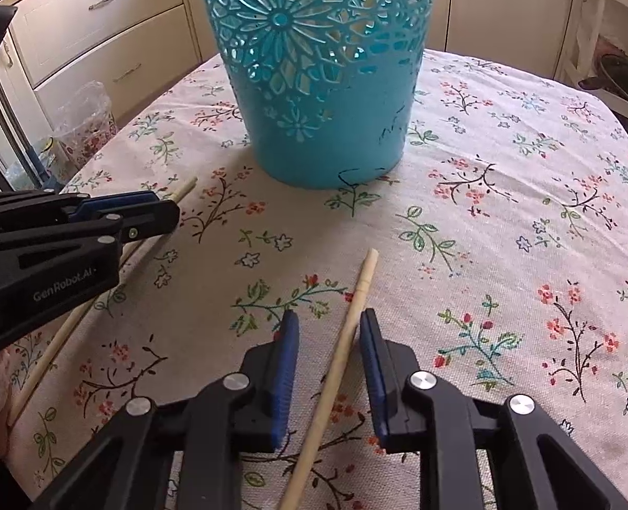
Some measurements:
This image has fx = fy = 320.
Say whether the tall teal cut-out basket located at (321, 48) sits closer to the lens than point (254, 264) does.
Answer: yes
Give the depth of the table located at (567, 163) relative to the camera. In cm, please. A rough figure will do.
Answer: 18
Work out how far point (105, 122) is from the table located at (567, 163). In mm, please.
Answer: 1039
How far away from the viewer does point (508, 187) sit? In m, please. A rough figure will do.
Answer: 0.17
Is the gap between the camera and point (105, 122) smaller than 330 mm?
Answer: no
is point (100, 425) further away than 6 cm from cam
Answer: yes
